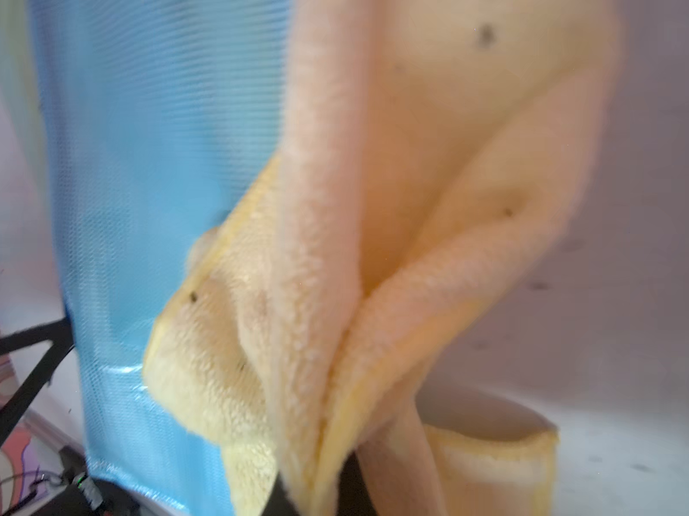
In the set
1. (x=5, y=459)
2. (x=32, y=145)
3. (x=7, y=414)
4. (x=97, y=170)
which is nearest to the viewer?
(x=97, y=170)

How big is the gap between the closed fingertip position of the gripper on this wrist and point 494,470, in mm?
52

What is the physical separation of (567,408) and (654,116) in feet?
0.257

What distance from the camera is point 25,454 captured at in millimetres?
473

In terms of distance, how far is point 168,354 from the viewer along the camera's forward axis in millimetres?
93

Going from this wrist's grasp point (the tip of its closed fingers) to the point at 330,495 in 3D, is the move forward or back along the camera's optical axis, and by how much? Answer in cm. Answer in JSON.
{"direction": "back", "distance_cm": 3.4}

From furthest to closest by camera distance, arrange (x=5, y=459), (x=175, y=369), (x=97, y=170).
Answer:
(x=5, y=459), (x=97, y=170), (x=175, y=369)

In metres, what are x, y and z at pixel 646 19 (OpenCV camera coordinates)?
(0.066, -0.049, 0.067)

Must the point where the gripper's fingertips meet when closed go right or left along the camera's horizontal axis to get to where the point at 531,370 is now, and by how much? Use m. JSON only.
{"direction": "right", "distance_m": 0.060}

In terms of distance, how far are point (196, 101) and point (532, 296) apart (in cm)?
12.0

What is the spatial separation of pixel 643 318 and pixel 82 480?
22.11 inches

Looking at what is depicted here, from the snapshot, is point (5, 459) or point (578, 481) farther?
point (5, 459)

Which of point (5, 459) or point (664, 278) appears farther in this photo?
point (5, 459)

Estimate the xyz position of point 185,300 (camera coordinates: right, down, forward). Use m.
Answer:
(-0.054, 0.013, 0.094)

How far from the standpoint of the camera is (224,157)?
92 millimetres

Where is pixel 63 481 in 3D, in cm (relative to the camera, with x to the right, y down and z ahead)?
(-39.2, 29.0, 38.0)

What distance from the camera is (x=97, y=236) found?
13.9cm

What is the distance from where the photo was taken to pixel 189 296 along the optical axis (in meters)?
0.094

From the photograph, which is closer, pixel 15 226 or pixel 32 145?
pixel 32 145

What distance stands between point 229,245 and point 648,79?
11.3cm

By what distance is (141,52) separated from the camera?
96 mm

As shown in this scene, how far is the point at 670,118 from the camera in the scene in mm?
70

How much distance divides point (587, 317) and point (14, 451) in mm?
798

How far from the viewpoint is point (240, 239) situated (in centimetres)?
8.9

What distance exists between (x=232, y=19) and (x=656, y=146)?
0.113 metres

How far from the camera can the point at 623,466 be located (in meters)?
0.092

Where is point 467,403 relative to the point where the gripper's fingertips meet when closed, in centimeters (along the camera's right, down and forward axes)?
(4.5, -0.1, 1.4)
